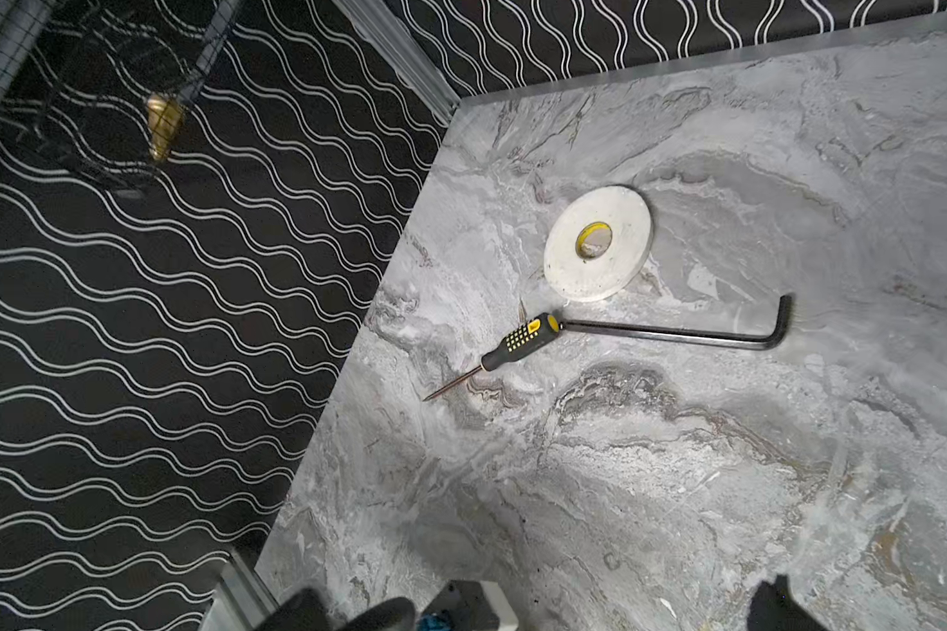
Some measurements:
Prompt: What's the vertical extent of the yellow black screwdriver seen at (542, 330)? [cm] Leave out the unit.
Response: 2.8

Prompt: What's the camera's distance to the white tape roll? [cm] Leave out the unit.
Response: 44.4

